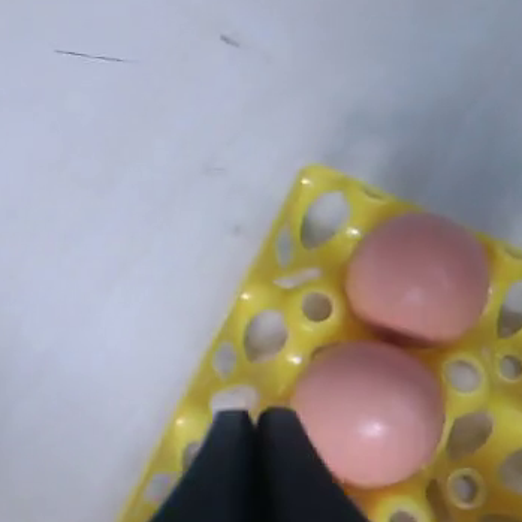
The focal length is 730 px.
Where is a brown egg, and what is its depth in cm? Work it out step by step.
Location: (419, 277)
Endpoints: (354, 253), (486, 297)
Size in pixels = sqrt((486 - 354)^2 + (297 - 253)^2) = 139 px
Real size: about 4.0 cm
Distance = focal length * real size / size in pixels = 730 * 4.0 / 139 = 21.0 cm
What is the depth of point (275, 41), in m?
0.305
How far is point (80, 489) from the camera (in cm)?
25.2
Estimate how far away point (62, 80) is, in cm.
29.8
